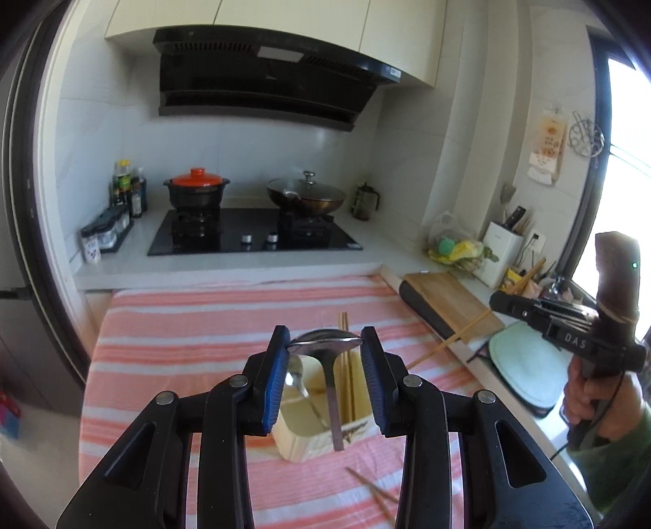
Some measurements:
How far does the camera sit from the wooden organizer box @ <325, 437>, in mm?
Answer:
274 mm
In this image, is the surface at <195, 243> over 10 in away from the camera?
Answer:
Yes
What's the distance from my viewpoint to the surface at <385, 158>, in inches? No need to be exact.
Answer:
45 in
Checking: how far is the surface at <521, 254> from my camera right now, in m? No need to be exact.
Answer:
0.83 m
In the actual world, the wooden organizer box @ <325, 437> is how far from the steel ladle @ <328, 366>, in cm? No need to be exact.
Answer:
23 cm
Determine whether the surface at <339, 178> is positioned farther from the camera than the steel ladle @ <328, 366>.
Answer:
Yes
